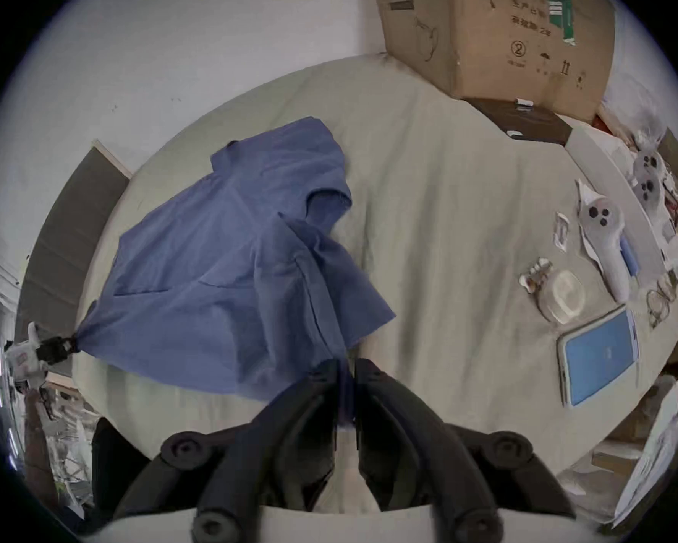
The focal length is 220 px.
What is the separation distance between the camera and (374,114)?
313 mm

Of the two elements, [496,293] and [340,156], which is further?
[340,156]

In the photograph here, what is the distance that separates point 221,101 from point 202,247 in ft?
2.930

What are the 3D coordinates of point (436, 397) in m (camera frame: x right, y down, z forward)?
(0.077, 0.099, 0.142)

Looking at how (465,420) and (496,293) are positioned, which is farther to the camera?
(496,293)

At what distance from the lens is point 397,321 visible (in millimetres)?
175

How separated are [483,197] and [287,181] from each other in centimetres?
24.3

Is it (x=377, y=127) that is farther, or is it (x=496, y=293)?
(x=377, y=127)

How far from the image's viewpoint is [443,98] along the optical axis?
309 mm

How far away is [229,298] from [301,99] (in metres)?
0.496

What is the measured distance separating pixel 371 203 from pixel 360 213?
18mm

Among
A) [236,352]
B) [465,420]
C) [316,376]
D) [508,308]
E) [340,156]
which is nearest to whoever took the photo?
[316,376]

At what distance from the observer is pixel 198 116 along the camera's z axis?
707mm

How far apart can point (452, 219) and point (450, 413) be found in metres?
0.181

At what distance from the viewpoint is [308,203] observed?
0.801ft

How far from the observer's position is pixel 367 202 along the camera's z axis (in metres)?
0.232

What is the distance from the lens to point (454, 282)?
0.175 metres

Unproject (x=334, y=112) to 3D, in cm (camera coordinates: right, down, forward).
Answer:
(-1.1, -30.6, 34.7)

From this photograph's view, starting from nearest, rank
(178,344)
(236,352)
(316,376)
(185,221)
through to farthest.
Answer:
1. (316,376)
2. (236,352)
3. (178,344)
4. (185,221)

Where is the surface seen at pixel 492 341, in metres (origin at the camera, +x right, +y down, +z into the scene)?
(0.130, 0.059, 0.148)

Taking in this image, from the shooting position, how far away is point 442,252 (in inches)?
7.40

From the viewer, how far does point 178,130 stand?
73.2 centimetres

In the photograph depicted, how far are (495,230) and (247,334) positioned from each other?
0.889 feet
